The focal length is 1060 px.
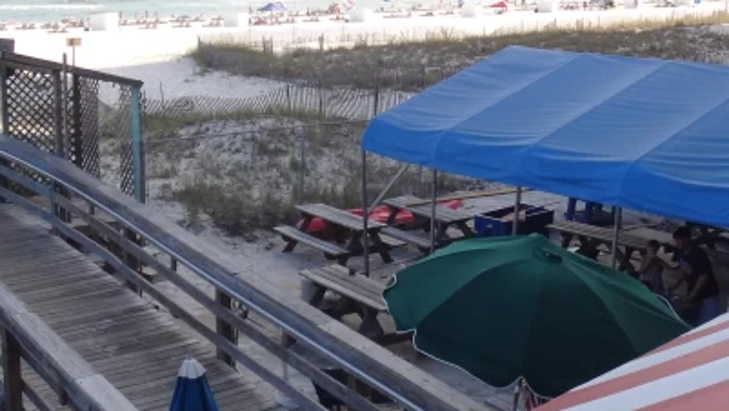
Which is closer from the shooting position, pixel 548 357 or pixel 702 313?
pixel 548 357

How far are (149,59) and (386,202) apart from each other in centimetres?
2344

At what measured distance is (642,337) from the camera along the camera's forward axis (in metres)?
6.99

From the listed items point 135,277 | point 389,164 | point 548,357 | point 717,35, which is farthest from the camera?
point 717,35

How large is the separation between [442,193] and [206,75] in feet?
53.3

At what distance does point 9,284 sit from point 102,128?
12.3 m

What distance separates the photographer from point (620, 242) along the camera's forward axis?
1151 centimetres

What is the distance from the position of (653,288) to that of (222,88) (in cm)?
1992

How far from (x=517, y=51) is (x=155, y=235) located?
263 inches

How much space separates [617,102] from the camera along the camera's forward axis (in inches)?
434

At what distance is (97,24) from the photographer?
51074mm

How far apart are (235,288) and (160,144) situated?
1146cm

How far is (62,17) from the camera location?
75.8 m

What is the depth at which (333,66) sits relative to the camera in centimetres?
3155

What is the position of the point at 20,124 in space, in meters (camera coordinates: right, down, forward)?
(-3.94, -0.93, 12.06)

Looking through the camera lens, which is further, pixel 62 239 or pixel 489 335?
pixel 62 239

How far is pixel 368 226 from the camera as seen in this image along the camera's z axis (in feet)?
40.3

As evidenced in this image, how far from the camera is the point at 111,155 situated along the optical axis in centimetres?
1898

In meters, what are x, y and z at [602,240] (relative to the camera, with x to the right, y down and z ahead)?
(2.70, 0.39, 12.08)

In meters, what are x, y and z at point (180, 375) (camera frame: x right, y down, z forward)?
(-0.86, 0.79, 5.04)

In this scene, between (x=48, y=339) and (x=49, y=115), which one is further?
(x=49, y=115)

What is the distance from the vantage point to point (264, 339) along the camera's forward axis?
6457 millimetres

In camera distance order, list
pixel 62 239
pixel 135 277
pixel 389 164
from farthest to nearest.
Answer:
pixel 389 164 > pixel 62 239 > pixel 135 277
